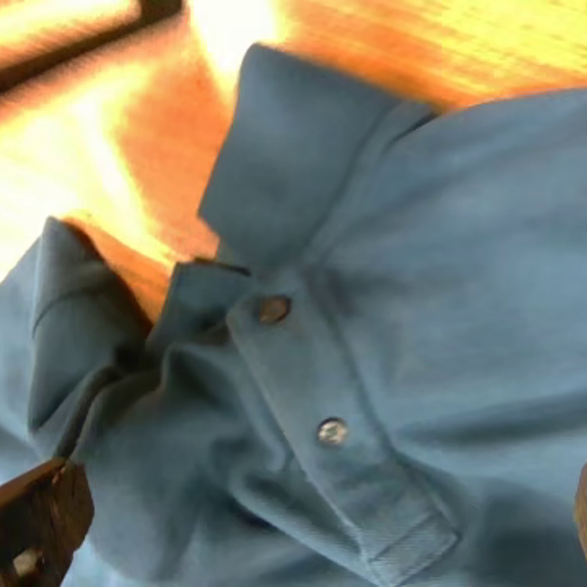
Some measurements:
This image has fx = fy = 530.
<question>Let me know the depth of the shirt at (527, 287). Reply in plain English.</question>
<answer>Relative to the camera, the shirt sits at a depth of 20.2 cm.</answer>
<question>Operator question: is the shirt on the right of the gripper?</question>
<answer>yep</answer>
